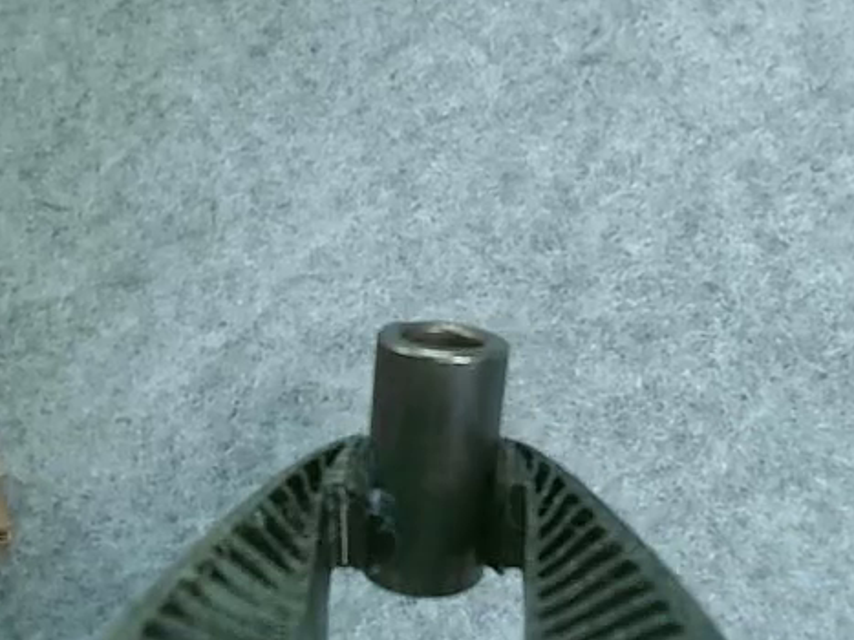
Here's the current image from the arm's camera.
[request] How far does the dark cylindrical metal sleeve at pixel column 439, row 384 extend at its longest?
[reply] approximately 40 millimeters
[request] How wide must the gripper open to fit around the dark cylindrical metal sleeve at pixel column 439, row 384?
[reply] approximately 18 millimeters
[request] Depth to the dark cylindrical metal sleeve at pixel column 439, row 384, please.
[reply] approximately 114 millimeters
